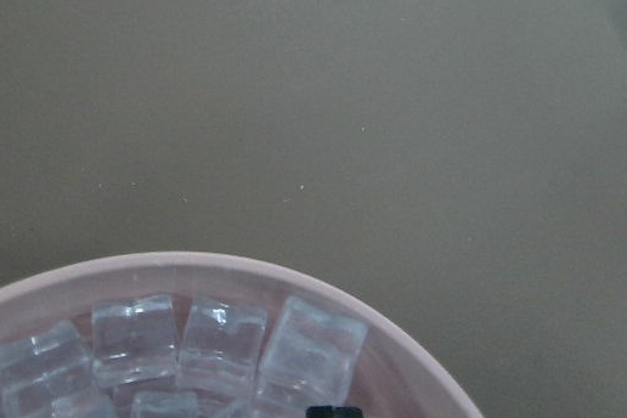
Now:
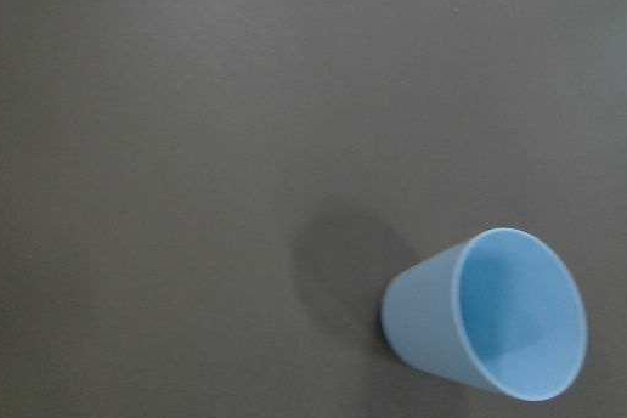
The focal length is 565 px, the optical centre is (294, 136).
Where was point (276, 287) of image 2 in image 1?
[609, 48]
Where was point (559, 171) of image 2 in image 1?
out of view
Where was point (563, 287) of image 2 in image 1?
out of view
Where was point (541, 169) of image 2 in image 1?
out of view
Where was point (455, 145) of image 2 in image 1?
out of view
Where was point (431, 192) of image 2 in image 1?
out of view
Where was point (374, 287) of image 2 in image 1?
out of view
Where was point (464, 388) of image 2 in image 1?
out of view
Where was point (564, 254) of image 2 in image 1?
out of view
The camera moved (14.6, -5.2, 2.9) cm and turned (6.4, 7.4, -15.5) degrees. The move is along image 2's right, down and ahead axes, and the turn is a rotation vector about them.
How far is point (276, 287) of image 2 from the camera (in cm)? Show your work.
Same point in image 1: (609, 48)
Lens distortion: small
With the camera's turn undone = (609, 48) rotated by (-6.4, -7.4, 15.5) degrees = (522, 187)
Parallax in x = 522 - 276 = 246 px
Pixels from centre = 522 - 294 = 228 px
Depth = (focal length × move right - pixels from centre × move ahead) / parallax = (565 × 14.6 - 228 × 2.9) / 246 = (8249 - 661.2) / 246 = 7587.8 / 246 = 30.8 cm
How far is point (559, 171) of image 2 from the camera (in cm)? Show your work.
Same point in image 1: out of view, so can't triangulate
Depth ≈ 41.7 cm
